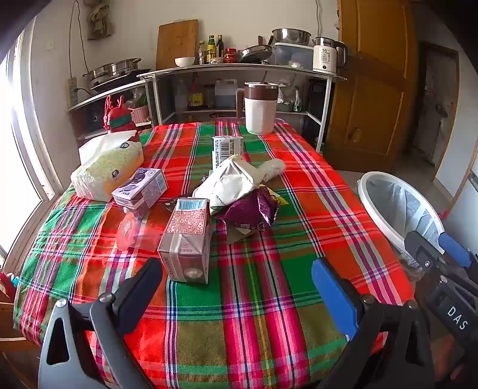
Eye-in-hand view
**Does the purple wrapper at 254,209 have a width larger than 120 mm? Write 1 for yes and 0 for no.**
0

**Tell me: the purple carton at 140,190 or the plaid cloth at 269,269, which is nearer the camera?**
The closer one is the plaid cloth.

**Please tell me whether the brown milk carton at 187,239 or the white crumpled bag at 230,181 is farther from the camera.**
It's the white crumpled bag.

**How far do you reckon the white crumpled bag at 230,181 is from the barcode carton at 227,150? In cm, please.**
Estimated: 8.9 cm.

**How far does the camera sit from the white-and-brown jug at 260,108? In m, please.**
0.398 m or so.

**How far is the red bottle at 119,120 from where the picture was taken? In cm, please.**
31.5 cm, roughly.

